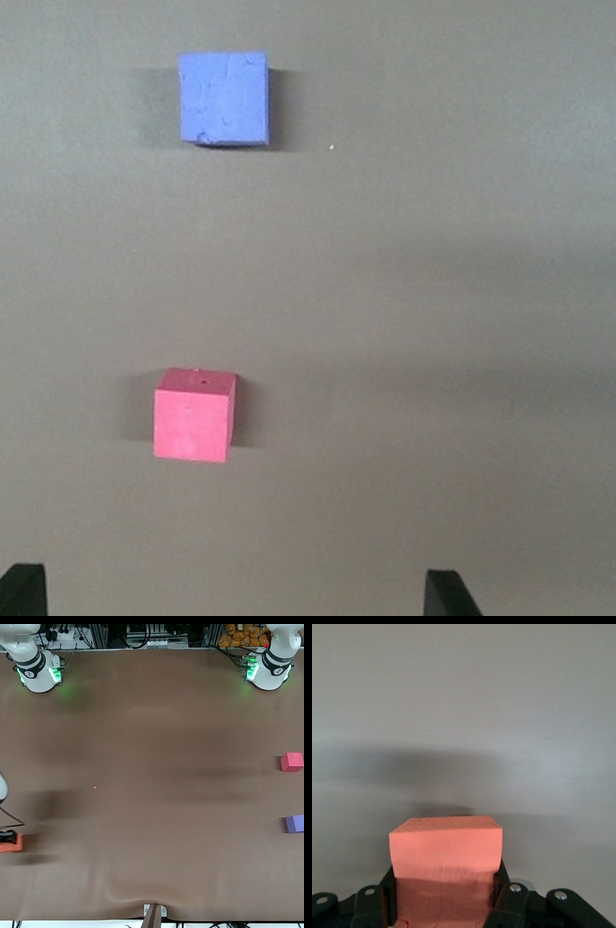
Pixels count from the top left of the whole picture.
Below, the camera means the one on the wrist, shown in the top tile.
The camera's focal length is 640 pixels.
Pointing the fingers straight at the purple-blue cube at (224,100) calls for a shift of 1.1in to the left and 8.7in up.
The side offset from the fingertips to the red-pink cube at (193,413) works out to 2.3in to the left.
